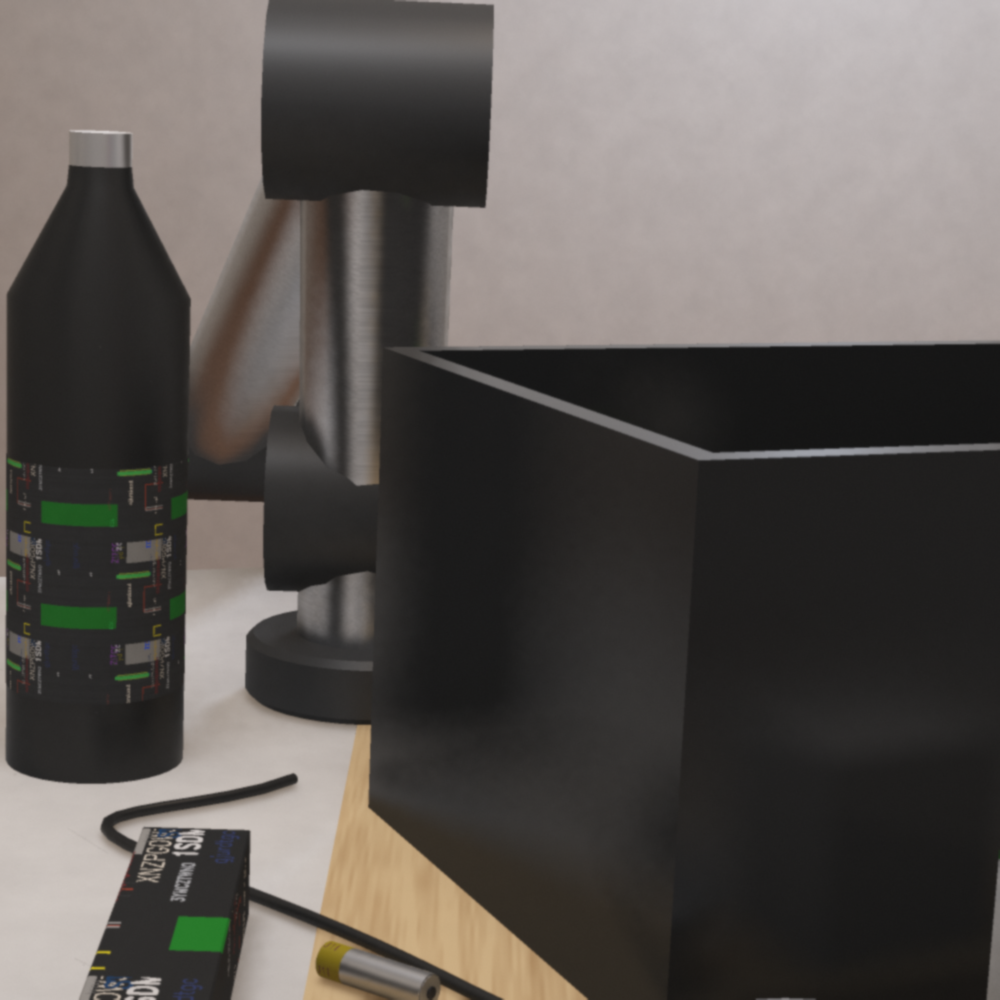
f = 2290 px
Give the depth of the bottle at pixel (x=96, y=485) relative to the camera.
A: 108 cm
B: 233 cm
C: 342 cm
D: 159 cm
A
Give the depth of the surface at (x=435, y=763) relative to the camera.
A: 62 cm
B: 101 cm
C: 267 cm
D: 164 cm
B
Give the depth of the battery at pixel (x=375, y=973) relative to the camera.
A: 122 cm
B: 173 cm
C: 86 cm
C
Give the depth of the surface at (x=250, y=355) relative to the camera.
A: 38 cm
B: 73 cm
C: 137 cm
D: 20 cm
C
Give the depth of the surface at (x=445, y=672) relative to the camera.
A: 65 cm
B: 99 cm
B
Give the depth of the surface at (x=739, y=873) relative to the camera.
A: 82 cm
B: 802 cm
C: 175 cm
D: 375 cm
A
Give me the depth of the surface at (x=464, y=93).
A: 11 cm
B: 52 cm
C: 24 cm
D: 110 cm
D
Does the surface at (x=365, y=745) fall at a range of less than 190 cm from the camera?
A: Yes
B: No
A
